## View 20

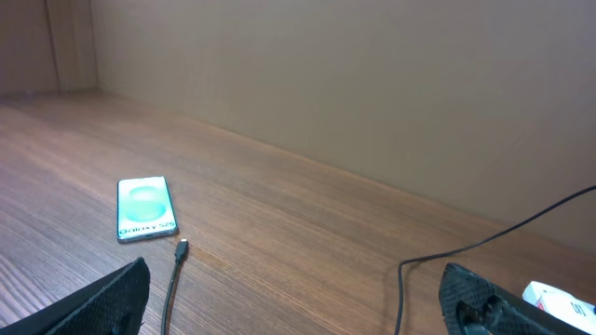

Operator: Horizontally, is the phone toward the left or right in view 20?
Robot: left
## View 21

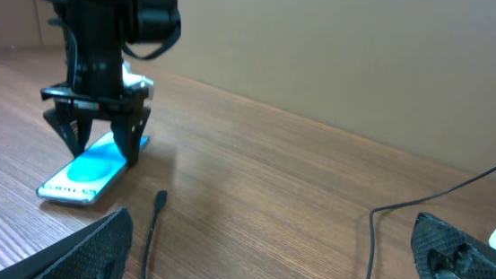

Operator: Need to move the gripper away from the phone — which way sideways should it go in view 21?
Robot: right
